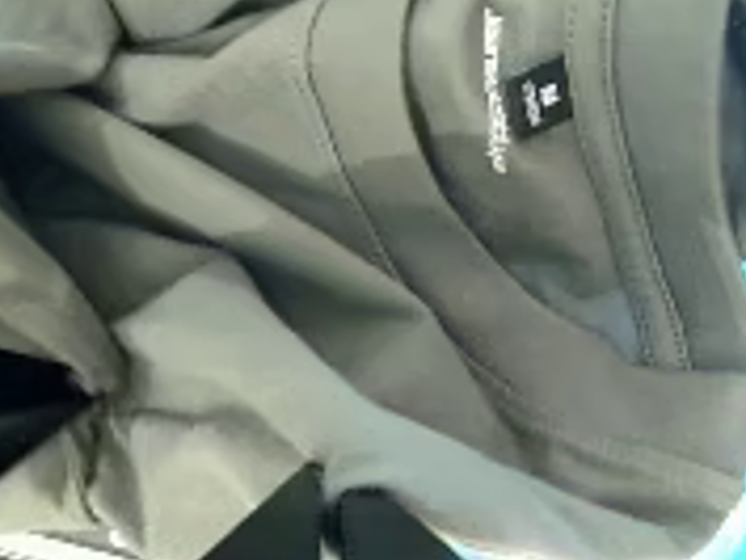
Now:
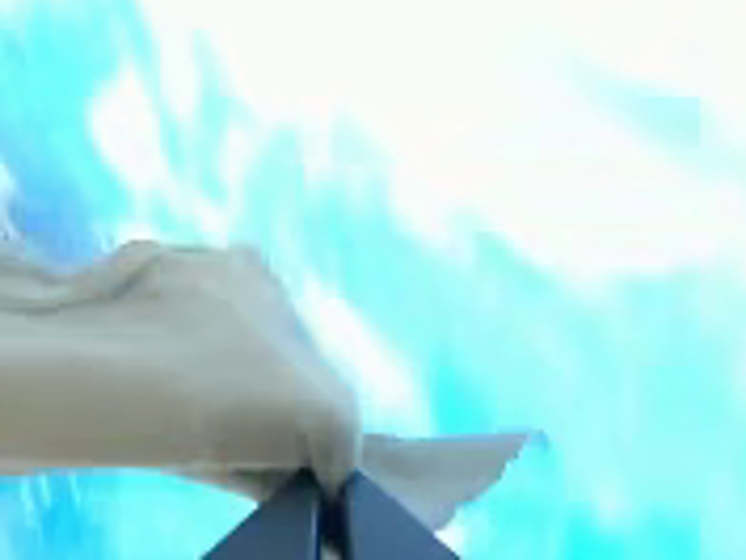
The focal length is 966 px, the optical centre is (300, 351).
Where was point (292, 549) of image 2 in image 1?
on the gripper
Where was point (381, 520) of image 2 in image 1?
on the gripper
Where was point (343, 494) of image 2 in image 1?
on the gripper
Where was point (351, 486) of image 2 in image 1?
on the gripper
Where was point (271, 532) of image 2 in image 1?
on the gripper
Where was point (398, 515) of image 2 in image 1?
on the gripper
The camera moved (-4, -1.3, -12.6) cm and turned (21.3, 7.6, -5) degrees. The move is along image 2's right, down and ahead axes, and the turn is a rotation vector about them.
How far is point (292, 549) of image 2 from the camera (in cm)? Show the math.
In image 1: it moves with the camera, so can't triangulate
Depth ≈ 12.9 cm
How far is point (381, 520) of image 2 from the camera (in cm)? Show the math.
In image 1: it moves with the camera, so can't triangulate
Depth ≈ 13.2 cm
